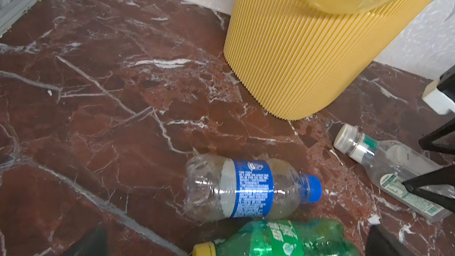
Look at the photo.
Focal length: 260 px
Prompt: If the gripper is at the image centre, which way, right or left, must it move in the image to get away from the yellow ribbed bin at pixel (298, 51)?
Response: left

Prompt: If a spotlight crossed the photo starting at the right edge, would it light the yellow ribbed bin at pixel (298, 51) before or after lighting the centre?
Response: before

